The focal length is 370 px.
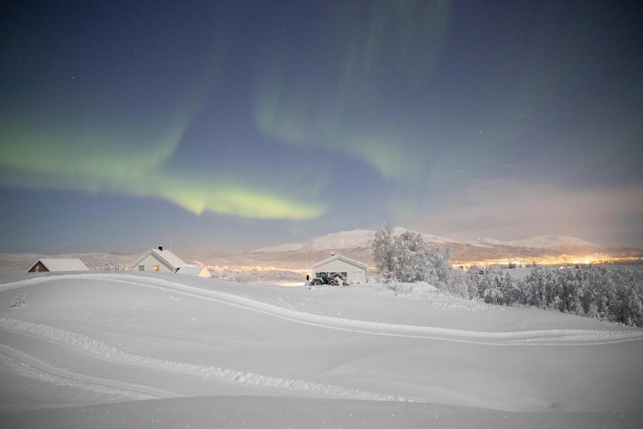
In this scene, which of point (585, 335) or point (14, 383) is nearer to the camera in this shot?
point (14, 383)

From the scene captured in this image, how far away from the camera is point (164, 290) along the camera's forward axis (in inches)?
757

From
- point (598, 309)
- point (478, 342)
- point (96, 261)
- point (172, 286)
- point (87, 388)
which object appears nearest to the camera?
point (87, 388)

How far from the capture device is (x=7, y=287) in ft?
66.4

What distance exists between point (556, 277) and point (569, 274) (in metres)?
1.32

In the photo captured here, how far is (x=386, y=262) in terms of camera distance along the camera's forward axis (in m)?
46.1

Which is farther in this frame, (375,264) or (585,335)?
(375,264)

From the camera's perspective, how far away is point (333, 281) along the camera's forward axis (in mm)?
39312

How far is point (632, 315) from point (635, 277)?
6183mm

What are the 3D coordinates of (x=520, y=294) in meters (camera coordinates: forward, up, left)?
(38.97, -8.45, -21.08)

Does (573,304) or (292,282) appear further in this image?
(292,282)

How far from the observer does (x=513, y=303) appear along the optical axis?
3803cm

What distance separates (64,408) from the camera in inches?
273

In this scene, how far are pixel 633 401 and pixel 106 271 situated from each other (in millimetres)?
26692

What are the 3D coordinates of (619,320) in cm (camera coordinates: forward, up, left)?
(3184, -912, -2574)

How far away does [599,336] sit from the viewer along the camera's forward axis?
573 inches

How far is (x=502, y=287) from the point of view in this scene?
4266 centimetres

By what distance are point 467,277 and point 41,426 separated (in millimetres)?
51144

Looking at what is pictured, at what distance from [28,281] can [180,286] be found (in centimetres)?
890

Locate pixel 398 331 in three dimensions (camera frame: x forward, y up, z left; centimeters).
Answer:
(1571, -499, -327)

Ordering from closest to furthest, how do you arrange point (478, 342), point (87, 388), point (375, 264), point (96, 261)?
1. point (87, 388)
2. point (478, 342)
3. point (375, 264)
4. point (96, 261)

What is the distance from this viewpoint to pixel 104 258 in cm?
7388

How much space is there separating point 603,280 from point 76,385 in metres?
41.6
